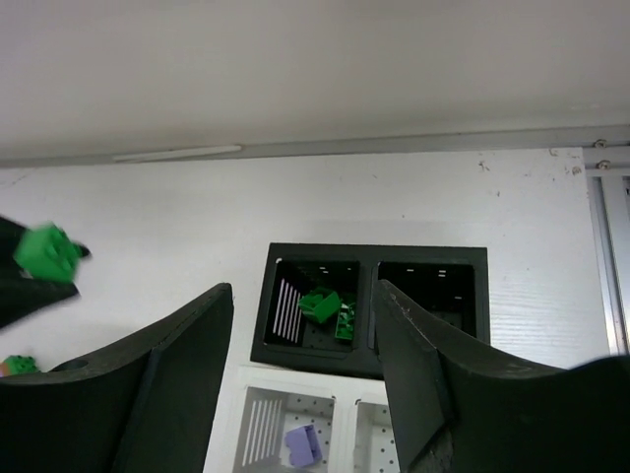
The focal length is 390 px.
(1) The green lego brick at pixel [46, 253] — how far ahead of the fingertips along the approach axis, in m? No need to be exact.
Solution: ~0.08 m
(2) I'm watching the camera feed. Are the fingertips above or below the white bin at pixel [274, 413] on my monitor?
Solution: above
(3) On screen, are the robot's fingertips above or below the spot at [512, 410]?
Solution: above
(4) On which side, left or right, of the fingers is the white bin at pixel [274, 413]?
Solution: left
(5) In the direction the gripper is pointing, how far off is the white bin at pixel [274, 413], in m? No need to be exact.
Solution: ~0.03 m
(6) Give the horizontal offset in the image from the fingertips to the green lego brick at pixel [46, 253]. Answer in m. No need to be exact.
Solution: left by 0.18 m
